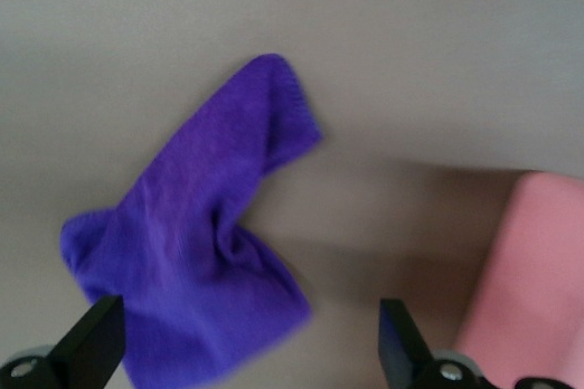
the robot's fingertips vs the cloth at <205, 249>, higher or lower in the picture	lower
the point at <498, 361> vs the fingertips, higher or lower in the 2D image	lower
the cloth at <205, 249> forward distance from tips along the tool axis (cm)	7.2
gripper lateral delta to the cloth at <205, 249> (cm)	left by 3.2
